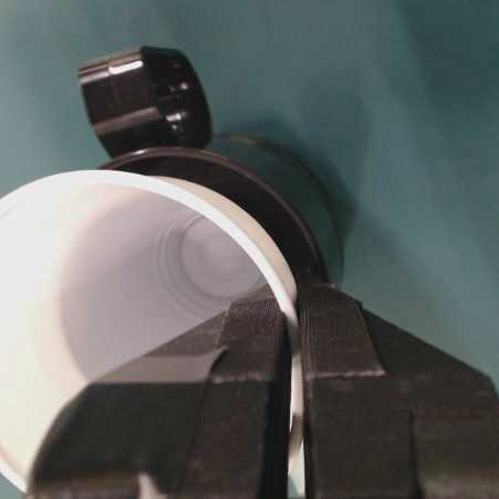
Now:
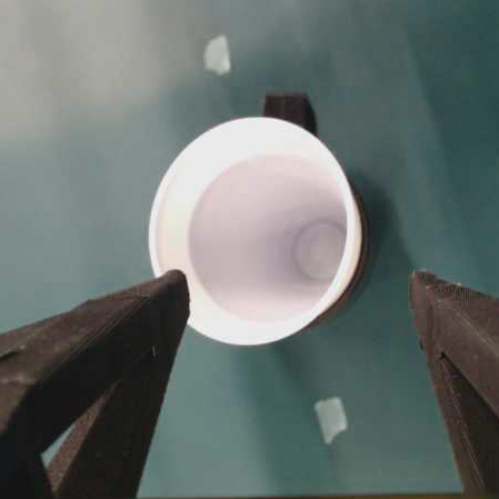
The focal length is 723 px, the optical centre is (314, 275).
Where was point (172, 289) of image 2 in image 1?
on the gripper
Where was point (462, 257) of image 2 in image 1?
[465, 247]
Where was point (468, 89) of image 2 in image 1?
out of view
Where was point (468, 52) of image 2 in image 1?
out of view
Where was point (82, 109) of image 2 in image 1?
out of view
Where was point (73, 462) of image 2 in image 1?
on the gripper
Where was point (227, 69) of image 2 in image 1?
out of view
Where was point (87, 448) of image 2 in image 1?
on the gripper
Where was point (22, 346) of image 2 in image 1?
on the gripper
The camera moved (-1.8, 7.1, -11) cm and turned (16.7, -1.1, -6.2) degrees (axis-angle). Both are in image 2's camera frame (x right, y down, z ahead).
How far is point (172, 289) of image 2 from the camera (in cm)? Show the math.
Same point in image 1: it moves with the camera, so can't triangulate
Depth: about 14.1 cm
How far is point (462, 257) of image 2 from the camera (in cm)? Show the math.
Same point in image 1: (465, 247)
Lens distortion: small
With the camera's turn undone = (465, 247) rotated by (-16.7, 1.1, 6.2) degrees = (476, 480)
Parallax in y = 480 - 257 = 223 px
Pixels from centre = 480 - 275 = 205 px
Depth = (focal length * move down - pixels from centre * move ahead) / parallax = (723 * 7.1 - 205 * (-11)) / 223 = (5133.3 - (-2255)) / 223 = 7388.3 / 223 = 33.1 cm
